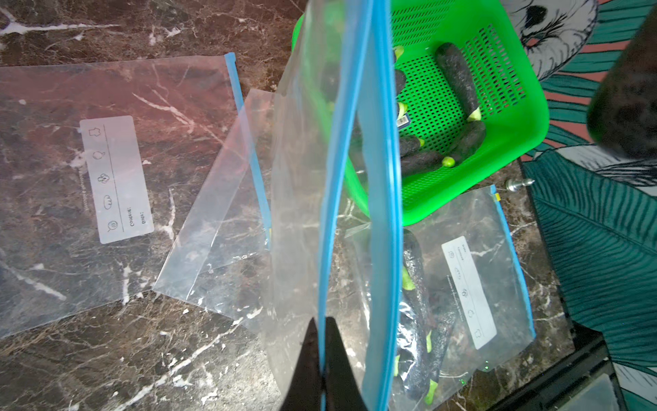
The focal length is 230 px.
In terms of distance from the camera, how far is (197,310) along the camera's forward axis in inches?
10.81

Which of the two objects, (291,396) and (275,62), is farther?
(275,62)

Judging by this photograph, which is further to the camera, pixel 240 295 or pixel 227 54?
pixel 227 54

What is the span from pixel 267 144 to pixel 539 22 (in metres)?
0.612

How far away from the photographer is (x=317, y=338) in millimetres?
80

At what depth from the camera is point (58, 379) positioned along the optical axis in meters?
0.232

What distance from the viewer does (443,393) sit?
343mm

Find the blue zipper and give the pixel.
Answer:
(386, 142)

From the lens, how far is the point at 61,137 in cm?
26.2

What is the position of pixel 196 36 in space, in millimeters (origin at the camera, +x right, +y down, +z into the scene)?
(-176, -214, 323)

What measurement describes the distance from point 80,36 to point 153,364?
1.237ft

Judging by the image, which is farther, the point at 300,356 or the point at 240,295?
the point at 240,295

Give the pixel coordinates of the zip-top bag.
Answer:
(301, 184)

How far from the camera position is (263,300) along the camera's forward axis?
29.7cm

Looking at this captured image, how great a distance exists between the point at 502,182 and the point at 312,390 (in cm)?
53.6

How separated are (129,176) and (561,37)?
2.521 ft

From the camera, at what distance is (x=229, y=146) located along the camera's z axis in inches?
12.32

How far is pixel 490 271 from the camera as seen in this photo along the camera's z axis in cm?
40.5

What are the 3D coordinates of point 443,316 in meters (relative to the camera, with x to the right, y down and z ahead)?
(0.174, 0.158, 0.330)
